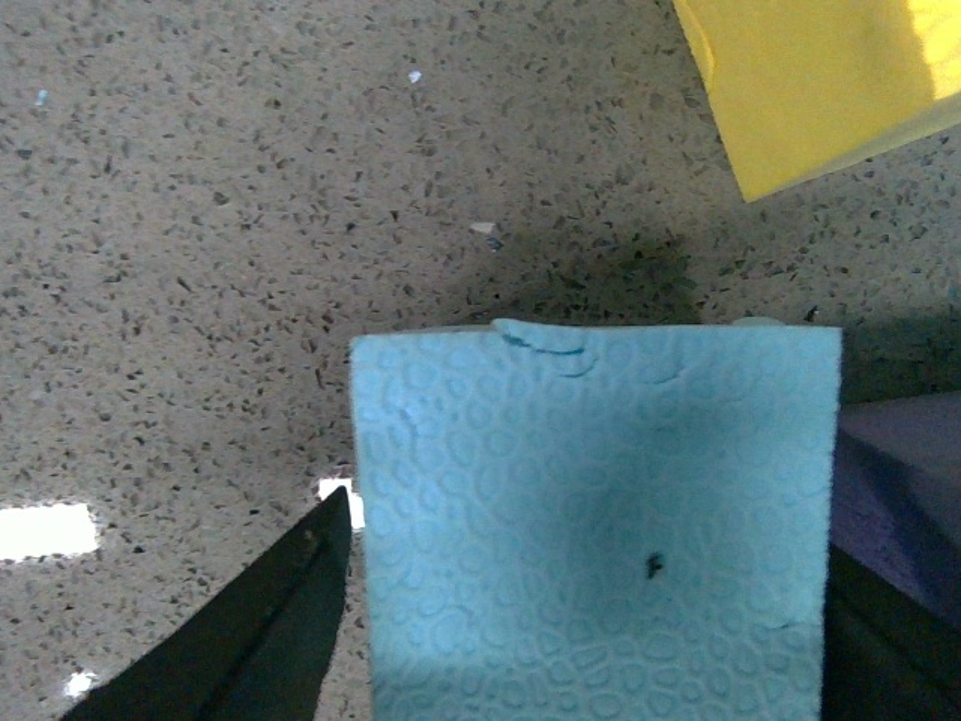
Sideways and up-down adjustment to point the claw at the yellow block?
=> right 3.9 centimetres, up 6.3 centimetres
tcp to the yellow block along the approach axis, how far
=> approximately 1.6 centimetres
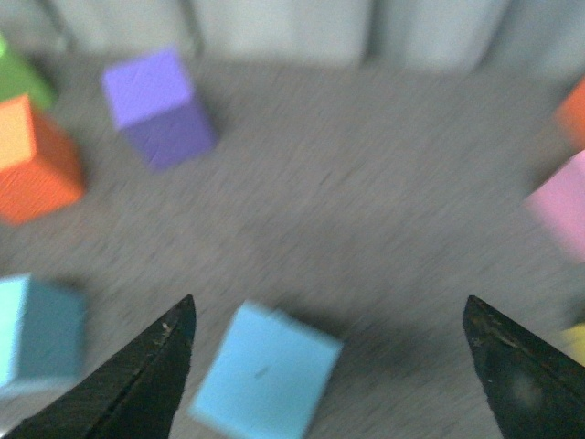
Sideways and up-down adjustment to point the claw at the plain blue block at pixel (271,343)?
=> left 2.1 centimetres, down 9.3 centimetres
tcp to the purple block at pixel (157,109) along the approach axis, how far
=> approximately 20.7 centimetres
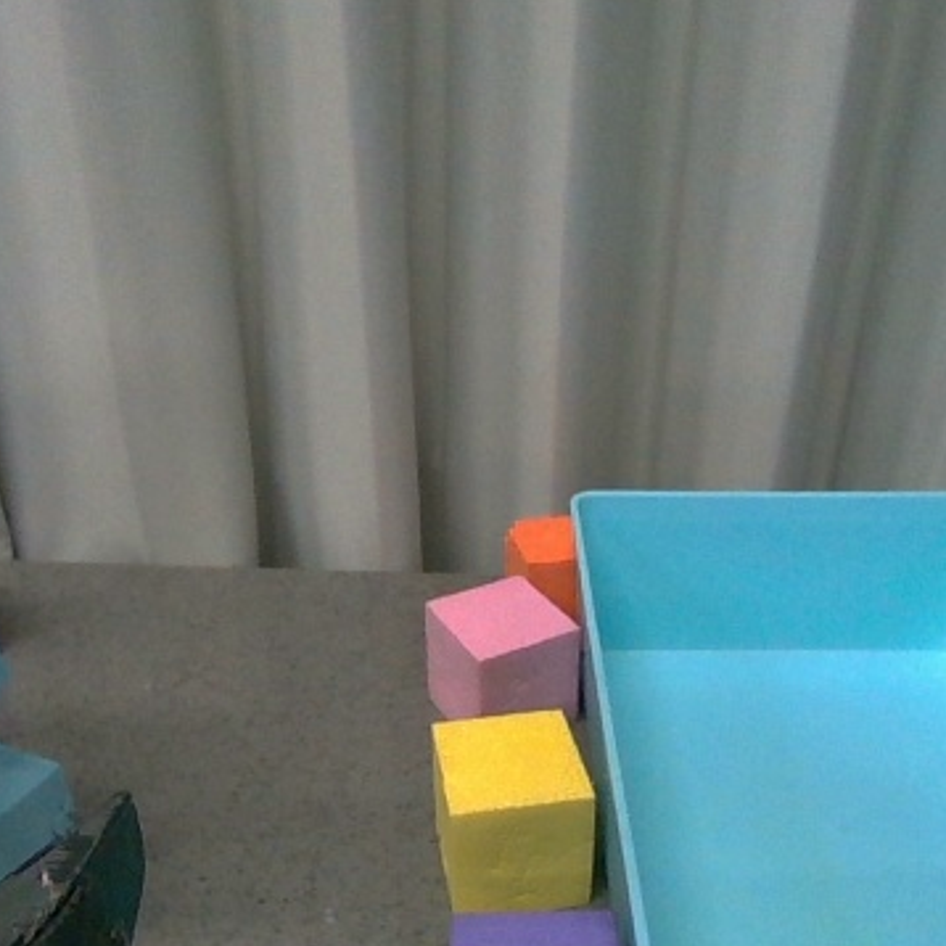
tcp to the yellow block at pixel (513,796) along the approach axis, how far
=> approximately 25.1 centimetres
